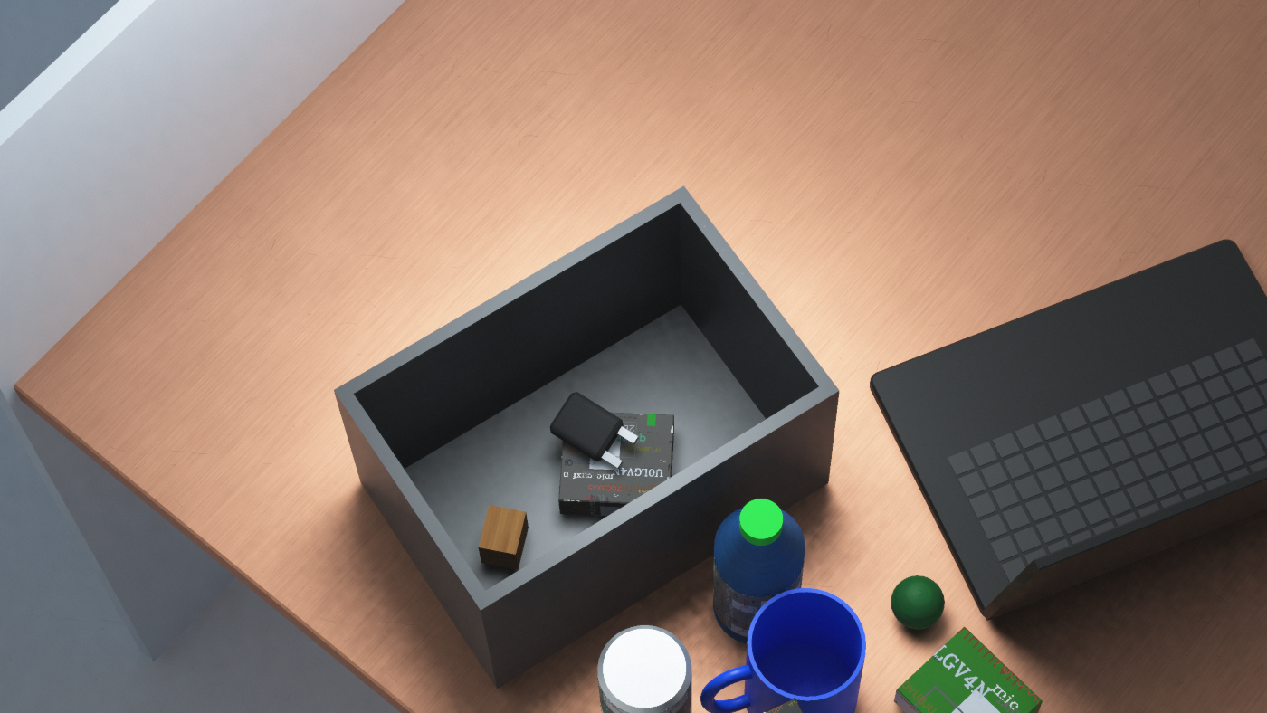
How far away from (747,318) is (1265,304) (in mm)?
431

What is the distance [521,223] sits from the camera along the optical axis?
84.19 inches

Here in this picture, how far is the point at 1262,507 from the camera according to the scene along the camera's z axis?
6.521 feet

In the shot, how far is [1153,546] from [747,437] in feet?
1.058

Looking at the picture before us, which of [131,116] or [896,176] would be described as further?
[896,176]

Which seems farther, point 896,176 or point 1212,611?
point 896,176

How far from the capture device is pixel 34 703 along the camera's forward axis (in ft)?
8.682

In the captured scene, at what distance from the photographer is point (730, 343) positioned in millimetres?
2031

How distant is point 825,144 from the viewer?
7.101 feet

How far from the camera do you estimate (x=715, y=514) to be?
1.940 metres

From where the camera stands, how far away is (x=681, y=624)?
1988 mm

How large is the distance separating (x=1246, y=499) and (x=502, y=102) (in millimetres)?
695

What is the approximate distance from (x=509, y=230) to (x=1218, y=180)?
22.64 inches

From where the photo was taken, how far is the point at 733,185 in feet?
7.053

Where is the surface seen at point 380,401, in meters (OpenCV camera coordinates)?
(-0.184, 0.033, 1.924)

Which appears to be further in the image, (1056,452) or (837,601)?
(1056,452)

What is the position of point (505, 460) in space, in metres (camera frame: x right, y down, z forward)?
(-0.099, 0.080, 2.046)
